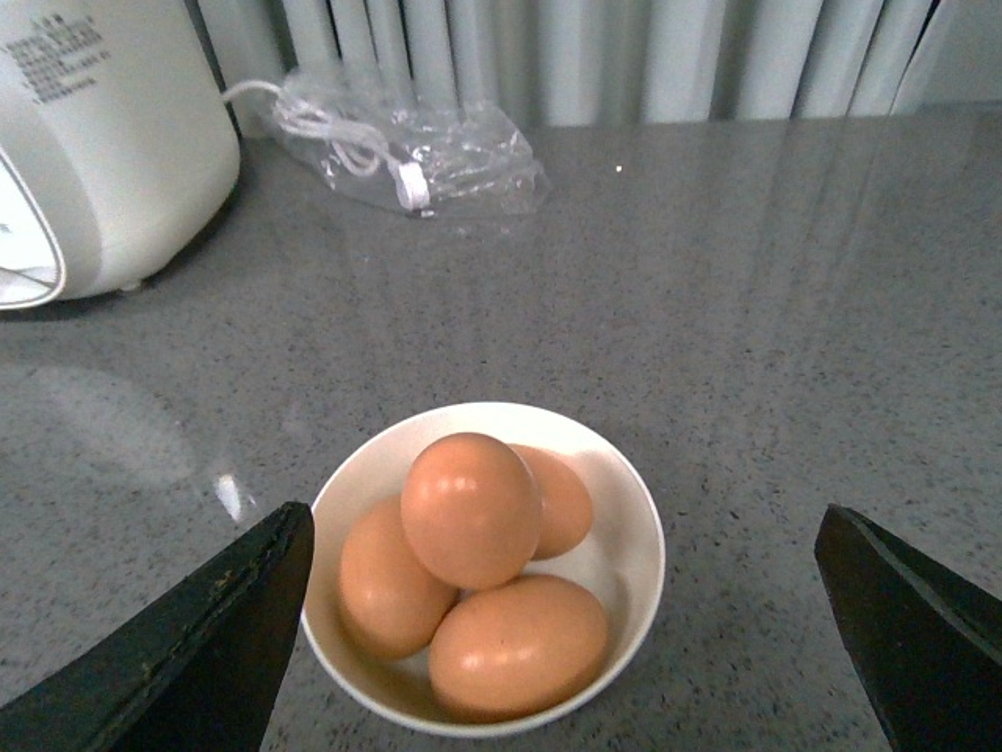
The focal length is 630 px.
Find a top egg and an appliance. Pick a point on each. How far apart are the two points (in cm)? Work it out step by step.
Top egg: at (472, 508), depth ≈ 17.2 cm
Appliance: at (119, 149), depth ≈ 33.0 cm
Difference in the image plane ≈ 25.3 cm
Depth difference = 33.0 − 17.2 = 15.8 cm
Total distance = √(difference in the image plane² + depth difference²) = √(25.3² + 15.8²) = 29.8 cm
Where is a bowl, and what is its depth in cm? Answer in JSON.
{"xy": [617, 563], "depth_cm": 21.5}
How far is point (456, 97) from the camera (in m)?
0.530
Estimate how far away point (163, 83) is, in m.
0.356
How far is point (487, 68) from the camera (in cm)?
51.4
